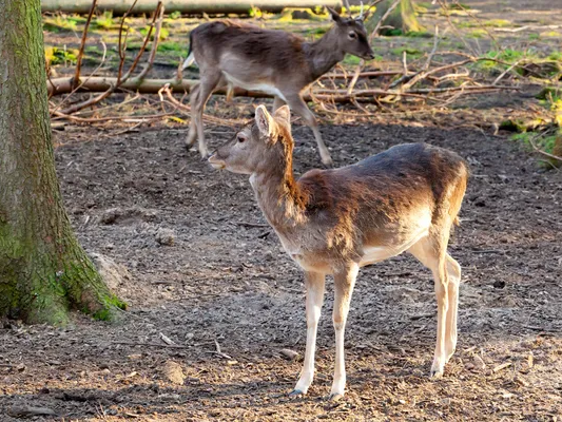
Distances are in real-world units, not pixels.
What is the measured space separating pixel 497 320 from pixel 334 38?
10.1 m

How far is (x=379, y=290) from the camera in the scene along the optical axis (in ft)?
40.8

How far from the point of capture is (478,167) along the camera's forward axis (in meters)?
19.0

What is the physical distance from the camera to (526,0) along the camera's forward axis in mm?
46628

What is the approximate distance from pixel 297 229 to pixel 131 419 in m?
1.27

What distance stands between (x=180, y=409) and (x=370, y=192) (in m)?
1.57

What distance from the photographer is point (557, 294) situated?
1234cm

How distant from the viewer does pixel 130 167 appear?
18055 millimetres

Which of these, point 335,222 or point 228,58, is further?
point 228,58

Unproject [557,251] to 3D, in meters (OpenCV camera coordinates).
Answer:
(2.13, 0.31, 14.23)

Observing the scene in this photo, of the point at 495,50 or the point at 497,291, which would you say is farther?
the point at 495,50

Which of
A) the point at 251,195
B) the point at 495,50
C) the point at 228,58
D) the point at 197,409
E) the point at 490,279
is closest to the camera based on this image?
the point at 197,409

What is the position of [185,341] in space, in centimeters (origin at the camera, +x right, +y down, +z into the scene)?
(-55, 75, 1058)

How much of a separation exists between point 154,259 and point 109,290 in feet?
6.90

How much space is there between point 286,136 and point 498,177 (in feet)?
30.7

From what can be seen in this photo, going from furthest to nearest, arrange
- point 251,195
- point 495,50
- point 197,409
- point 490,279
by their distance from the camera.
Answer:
point 495,50 → point 251,195 → point 490,279 → point 197,409

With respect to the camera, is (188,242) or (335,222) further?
(188,242)

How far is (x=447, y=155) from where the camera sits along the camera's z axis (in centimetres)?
1014

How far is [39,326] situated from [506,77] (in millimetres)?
17561

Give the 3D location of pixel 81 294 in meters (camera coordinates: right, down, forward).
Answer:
(-1.17, 0.49, 10.86)

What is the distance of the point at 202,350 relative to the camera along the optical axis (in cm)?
1035

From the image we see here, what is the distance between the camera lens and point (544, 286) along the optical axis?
41.5 feet

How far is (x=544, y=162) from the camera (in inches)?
754
